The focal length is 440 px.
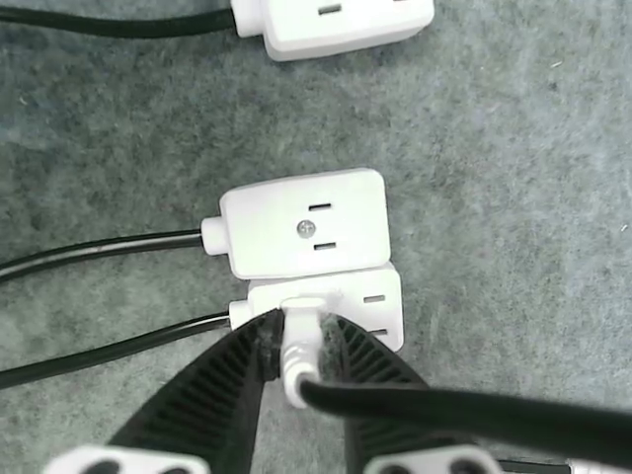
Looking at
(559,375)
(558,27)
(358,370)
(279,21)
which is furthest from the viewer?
(559,375)

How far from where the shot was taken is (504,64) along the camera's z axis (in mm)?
167

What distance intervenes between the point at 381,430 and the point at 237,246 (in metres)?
0.086

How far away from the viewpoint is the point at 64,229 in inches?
6.23

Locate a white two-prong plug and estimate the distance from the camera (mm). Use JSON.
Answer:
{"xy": [295, 369], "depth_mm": 104}

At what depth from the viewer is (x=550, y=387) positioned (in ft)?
0.670

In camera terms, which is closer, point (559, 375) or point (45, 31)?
point (45, 31)

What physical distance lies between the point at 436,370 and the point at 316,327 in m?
0.092

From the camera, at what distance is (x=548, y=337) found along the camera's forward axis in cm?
19.7

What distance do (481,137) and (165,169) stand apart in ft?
0.389

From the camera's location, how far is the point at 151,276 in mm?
165

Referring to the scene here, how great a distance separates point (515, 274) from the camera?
0.187m

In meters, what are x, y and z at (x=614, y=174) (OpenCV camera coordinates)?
(0.119, -0.026, 0.184)

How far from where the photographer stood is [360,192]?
151 mm

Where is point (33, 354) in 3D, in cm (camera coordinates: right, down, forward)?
(-10.7, 4.3, 16.4)

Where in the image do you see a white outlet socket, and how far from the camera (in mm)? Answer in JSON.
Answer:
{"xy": [373, 296], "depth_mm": 163}

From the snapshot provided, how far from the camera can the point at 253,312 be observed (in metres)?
0.158

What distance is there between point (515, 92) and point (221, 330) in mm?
145

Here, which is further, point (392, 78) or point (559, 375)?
point (559, 375)
